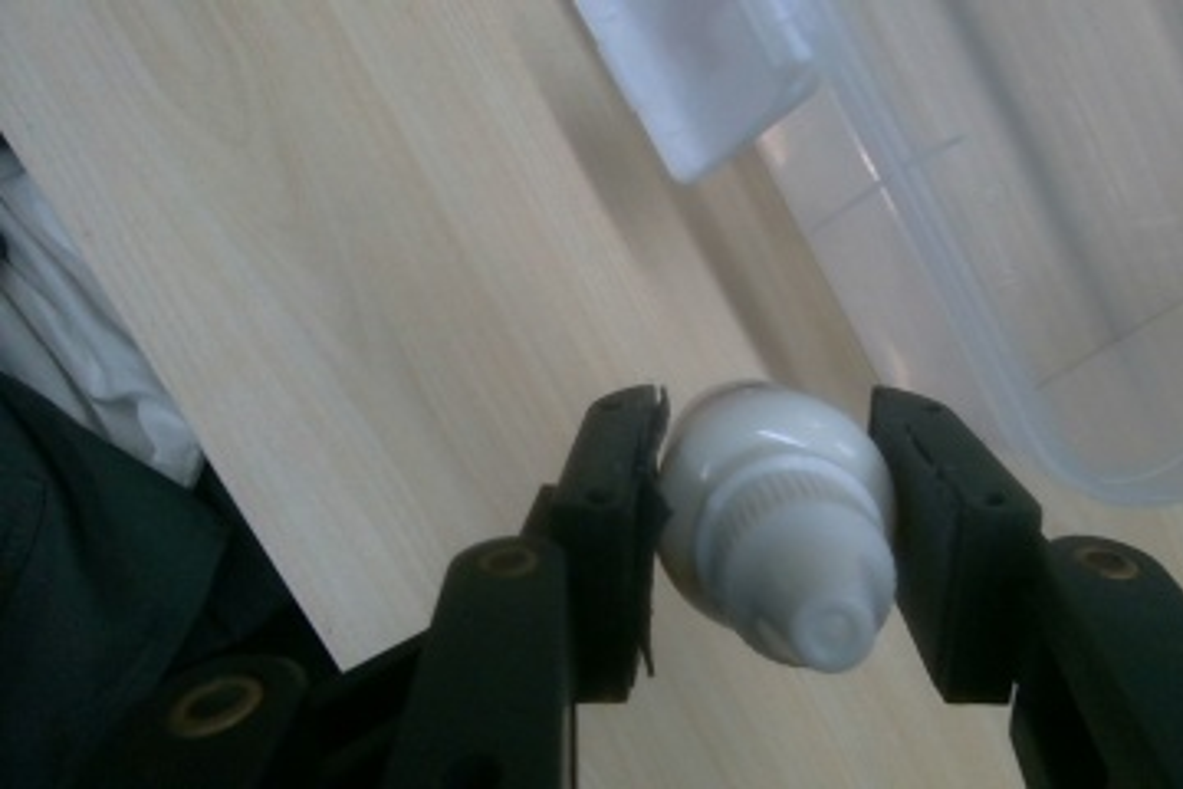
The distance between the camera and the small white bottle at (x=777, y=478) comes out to eight centimetres.
